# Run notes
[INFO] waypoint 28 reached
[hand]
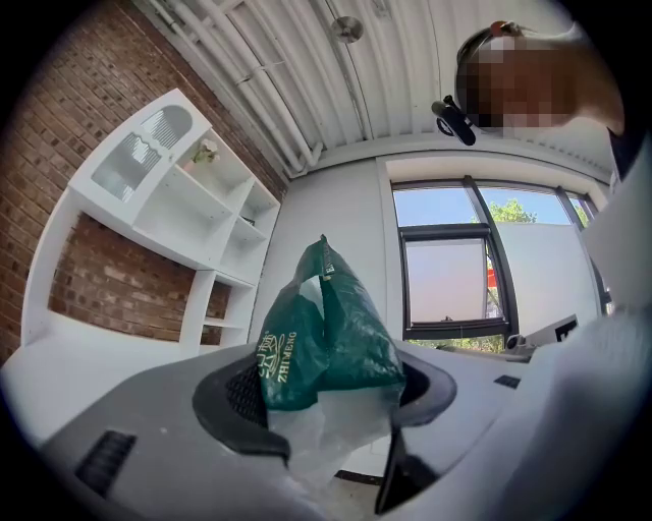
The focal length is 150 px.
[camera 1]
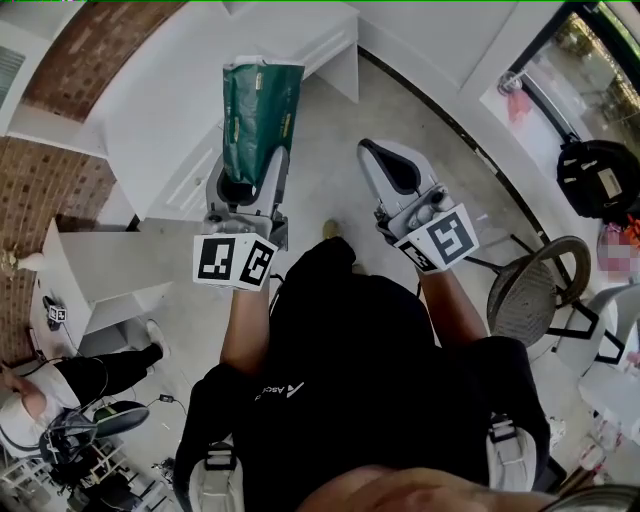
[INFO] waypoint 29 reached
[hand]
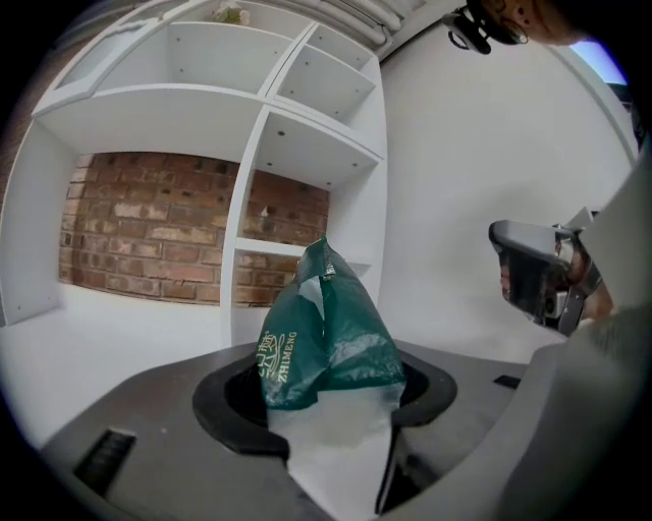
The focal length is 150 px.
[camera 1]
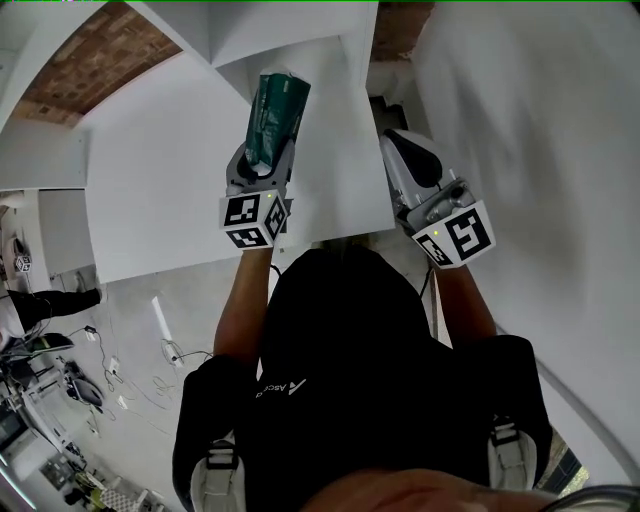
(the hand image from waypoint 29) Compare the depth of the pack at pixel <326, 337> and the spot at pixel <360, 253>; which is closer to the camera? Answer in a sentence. Comparing the pack at pixel <326, 337> with the spot at pixel <360, 253>, the nearer to the camera is the pack at pixel <326, 337>.
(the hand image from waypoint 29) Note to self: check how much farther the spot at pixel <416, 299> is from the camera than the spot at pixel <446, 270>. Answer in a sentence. The spot at pixel <416, 299> sits deeper in the scene than the spot at pixel <446, 270>, by 9.1 centimetres.
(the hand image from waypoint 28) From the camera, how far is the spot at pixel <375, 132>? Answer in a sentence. The camera is separated from the spot at pixel <375, 132> by 136.7 centimetres.
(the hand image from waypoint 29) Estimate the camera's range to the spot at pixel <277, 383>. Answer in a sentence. The camera sees the spot at pixel <277, 383> at a depth of 6.2 centimetres.
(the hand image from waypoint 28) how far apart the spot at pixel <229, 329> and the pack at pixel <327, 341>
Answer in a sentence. Measured in 3D, the distance from the spot at pixel <229, 329> to the pack at pixel <327, 341> is 105.2 centimetres.
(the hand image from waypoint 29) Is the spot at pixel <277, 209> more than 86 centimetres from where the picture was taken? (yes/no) no
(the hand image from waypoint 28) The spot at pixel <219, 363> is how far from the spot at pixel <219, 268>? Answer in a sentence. Measured in 3D, the distance from the spot at pixel <219, 268> to the spot at pixel <219, 363> is 79.7 centimetres.
